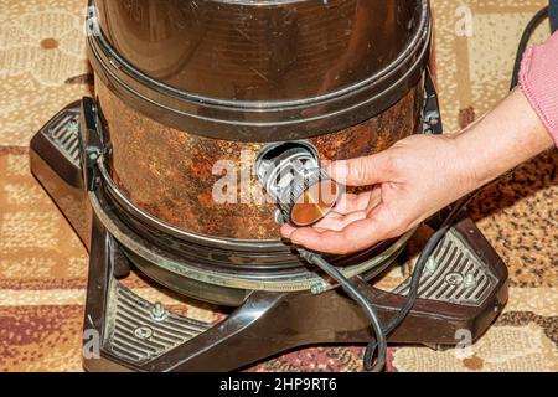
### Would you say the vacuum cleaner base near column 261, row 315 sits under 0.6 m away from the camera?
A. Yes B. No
B

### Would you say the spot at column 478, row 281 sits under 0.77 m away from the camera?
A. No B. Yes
A

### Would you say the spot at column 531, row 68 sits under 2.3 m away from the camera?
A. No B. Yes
B

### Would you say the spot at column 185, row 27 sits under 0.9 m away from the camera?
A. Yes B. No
B

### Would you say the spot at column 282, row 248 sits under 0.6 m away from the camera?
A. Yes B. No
B

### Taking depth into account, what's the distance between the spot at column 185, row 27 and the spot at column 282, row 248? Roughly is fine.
0.2 m

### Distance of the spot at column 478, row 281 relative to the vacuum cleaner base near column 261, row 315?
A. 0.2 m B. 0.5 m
A

